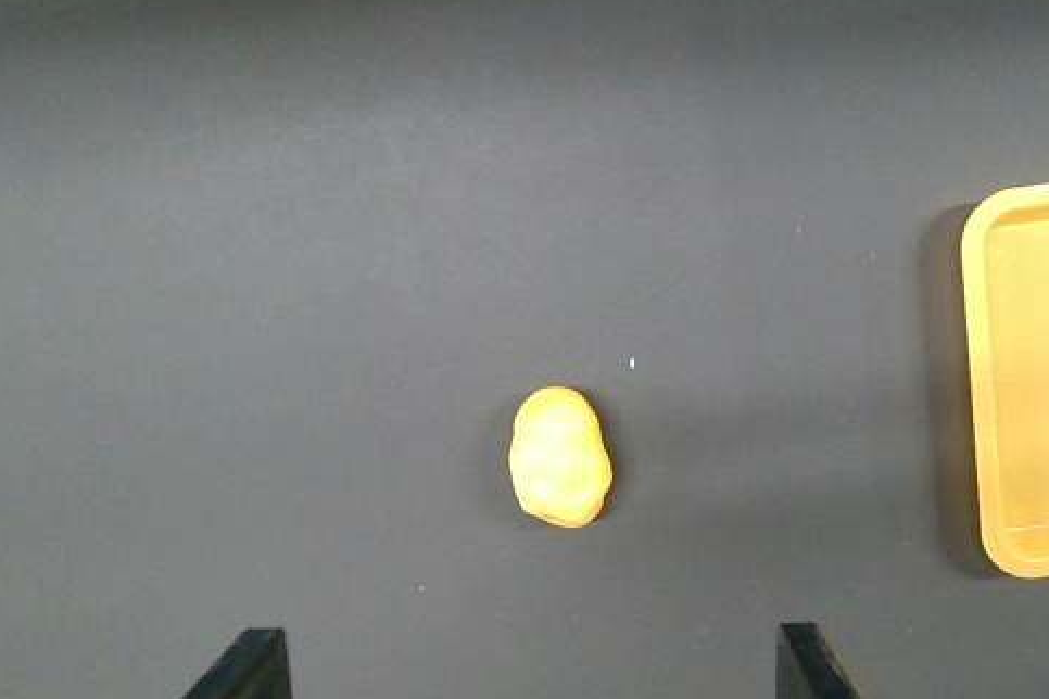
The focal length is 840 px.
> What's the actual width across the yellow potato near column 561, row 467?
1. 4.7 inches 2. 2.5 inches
2
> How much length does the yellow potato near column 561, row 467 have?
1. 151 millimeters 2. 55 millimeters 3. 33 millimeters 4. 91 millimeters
4
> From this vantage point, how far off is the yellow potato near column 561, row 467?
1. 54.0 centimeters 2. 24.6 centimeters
1
